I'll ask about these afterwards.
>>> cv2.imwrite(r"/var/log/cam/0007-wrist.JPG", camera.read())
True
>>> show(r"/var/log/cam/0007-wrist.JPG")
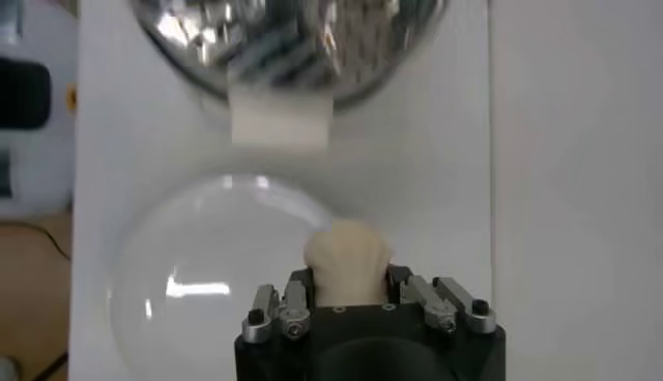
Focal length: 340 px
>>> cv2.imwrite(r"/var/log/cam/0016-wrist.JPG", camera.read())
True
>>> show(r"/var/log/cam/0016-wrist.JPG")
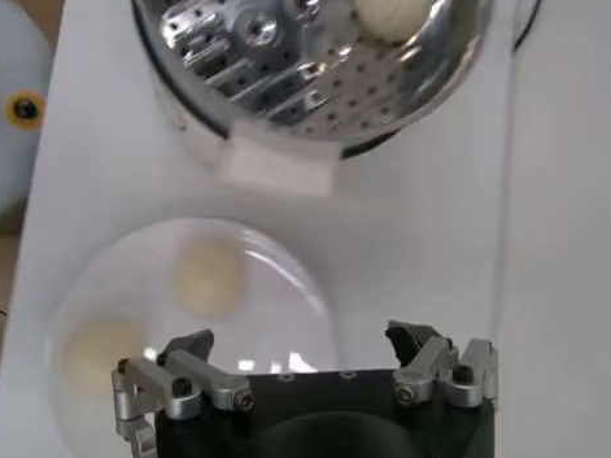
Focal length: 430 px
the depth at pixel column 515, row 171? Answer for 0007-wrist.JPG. 22.5 in.
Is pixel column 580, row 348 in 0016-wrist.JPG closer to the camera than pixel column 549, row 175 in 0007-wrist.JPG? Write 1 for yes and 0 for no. 1
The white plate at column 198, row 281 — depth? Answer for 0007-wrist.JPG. 17.3 in.
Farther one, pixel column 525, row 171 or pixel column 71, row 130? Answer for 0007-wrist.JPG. Pixel column 71, row 130.
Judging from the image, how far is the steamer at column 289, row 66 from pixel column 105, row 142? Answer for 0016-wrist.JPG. 9.1 in.
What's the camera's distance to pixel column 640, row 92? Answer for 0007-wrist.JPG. 25.6 in.
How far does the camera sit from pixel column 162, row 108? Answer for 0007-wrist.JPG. 17.4 in.
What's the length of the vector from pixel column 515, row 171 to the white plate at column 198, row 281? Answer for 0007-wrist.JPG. 20.5 in.
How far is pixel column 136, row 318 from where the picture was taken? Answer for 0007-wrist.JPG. 16.4 in.
